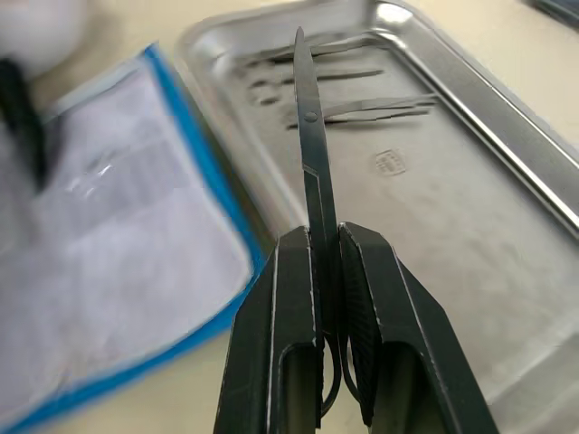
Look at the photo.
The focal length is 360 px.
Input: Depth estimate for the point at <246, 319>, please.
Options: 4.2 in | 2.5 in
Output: 2.5 in
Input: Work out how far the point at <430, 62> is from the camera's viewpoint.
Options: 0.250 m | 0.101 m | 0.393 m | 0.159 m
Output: 0.250 m
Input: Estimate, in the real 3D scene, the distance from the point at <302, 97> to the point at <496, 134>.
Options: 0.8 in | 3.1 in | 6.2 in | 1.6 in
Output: 6.2 in
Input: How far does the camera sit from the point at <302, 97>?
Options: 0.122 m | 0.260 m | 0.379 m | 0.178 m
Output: 0.122 m
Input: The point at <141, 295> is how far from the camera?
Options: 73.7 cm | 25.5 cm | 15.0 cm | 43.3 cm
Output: 15.0 cm
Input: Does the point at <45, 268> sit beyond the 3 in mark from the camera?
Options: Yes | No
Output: Yes
